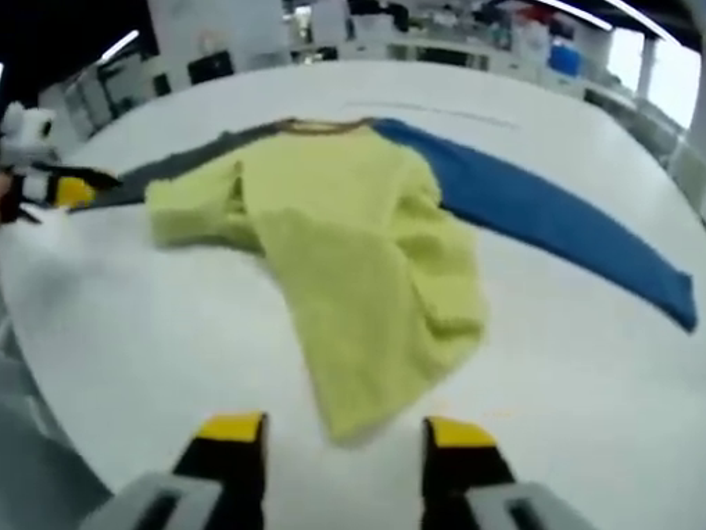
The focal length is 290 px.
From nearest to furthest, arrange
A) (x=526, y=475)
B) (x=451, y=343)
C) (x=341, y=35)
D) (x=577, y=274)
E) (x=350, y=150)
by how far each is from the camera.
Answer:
(x=526, y=475)
(x=451, y=343)
(x=577, y=274)
(x=350, y=150)
(x=341, y=35)

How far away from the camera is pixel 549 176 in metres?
0.279

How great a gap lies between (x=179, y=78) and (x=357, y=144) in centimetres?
313.6

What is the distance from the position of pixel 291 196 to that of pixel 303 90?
0.481m

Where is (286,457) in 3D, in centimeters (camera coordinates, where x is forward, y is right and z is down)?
(11.8, -3.2, 9.4)

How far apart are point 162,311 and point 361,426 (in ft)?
0.540

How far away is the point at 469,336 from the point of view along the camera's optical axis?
157mm

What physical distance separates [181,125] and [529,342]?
75.2 centimetres

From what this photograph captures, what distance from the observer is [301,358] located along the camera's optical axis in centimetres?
15.5

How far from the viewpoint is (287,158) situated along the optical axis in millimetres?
310

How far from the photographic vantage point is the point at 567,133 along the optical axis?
1.291 feet

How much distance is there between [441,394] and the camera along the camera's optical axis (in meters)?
0.136

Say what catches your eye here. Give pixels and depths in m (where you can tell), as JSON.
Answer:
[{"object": "blue rectangular strip", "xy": [548, 235], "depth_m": 0.209}, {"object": "large round white desk", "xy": [604, 380]}, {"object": "yellow-green knitted long-sleeved garment", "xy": [354, 249], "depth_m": 0.203}]

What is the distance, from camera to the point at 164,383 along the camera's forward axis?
0.144 meters

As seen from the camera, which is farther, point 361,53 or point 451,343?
point 361,53

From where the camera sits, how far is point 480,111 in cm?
43.0

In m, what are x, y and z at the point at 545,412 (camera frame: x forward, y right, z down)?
(0.119, 0.108, 0.079)

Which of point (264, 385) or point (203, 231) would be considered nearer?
point (264, 385)
